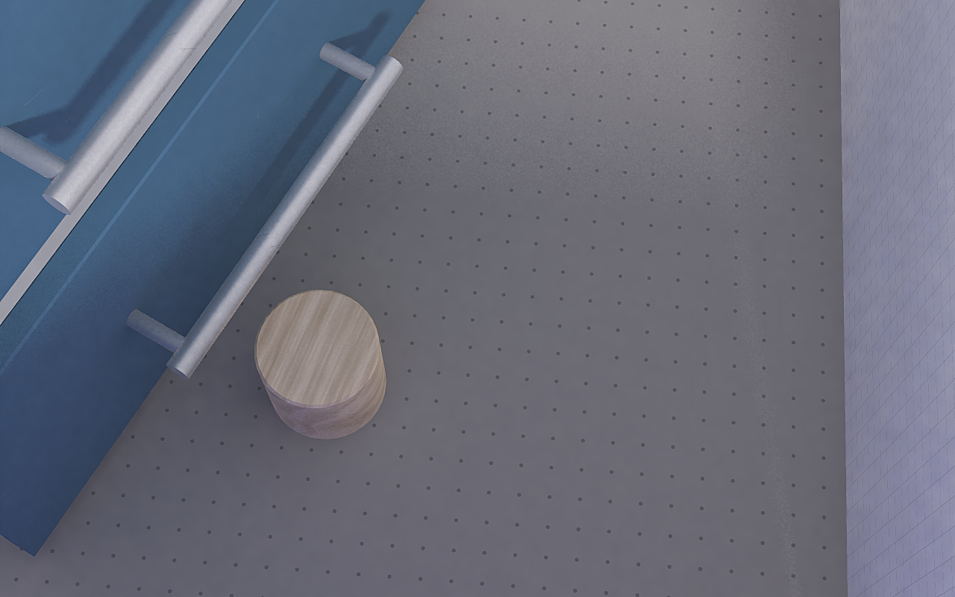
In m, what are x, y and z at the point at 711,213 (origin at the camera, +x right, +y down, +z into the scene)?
(0.115, -0.042, 0.730)

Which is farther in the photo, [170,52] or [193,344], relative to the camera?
[193,344]

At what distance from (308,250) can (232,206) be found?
68 millimetres

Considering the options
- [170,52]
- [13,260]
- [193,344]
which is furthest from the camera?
[193,344]

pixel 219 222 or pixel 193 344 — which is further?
pixel 219 222

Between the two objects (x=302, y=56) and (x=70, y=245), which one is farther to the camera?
(x=302, y=56)

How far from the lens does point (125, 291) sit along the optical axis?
60.5 centimetres

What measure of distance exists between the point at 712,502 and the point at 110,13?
34.5 cm

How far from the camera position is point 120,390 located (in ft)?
2.14

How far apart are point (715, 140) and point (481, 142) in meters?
0.12

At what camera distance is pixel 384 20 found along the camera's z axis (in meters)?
0.72

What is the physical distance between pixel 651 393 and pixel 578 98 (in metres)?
0.16

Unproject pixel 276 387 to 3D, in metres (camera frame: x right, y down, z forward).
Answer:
(-0.087, 0.039, 0.644)

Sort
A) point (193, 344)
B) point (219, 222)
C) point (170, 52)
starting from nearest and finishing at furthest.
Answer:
point (170, 52) → point (193, 344) → point (219, 222)

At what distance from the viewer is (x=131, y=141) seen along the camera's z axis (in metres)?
0.73

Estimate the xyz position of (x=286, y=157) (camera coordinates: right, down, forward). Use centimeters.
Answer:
(-8.9, -6.6, 69.5)

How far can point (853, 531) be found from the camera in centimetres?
66.1

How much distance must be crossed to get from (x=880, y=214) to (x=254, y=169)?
0.909 feet

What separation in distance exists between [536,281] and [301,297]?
0.399 ft

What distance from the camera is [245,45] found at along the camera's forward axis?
0.59 m

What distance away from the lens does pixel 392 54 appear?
76.2 centimetres

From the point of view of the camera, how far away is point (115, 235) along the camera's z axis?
0.57 metres

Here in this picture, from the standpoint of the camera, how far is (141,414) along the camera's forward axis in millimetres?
694
